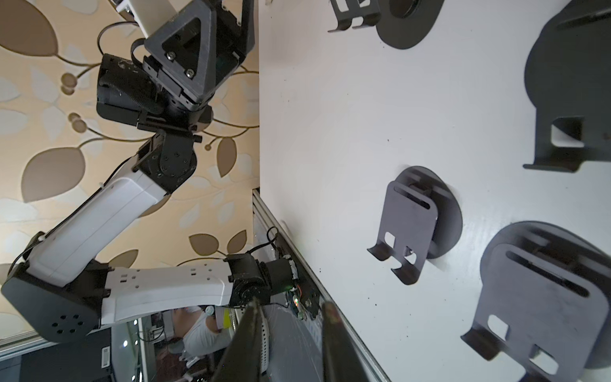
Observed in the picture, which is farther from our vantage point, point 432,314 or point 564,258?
point 432,314

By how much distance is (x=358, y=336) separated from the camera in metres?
0.42

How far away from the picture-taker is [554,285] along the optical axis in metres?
0.18

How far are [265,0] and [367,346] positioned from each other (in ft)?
2.07

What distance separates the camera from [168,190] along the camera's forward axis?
1.236ft

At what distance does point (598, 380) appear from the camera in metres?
0.19

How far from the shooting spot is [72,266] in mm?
359

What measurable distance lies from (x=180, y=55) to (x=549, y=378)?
14.73 inches

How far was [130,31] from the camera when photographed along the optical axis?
540 mm

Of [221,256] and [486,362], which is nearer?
[486,362]

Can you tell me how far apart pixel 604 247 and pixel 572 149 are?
5.7cm

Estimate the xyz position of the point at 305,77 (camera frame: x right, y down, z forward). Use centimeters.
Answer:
(-0.1, -18.2, 44.3)

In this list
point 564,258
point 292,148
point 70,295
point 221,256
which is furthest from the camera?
point 221,256

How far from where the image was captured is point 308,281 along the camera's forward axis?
52.9 centimetres

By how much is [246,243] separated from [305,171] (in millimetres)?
496

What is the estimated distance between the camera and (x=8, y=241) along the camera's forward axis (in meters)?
0.60

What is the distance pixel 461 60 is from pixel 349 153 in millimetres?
172

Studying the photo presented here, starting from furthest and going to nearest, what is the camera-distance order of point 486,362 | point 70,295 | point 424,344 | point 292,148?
1. point 292,148
2. point 70,295
3. point 424,344
4. point 486,362

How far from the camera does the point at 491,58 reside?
7.87 inches

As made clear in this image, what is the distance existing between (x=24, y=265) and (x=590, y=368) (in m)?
0.56

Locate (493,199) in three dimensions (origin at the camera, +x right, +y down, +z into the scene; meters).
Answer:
(0.145, 0.005, 0.218)

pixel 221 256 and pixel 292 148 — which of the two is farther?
pixel 221 256

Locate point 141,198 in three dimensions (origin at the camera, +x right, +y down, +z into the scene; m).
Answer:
(-0.233, 0.009, 0.365)
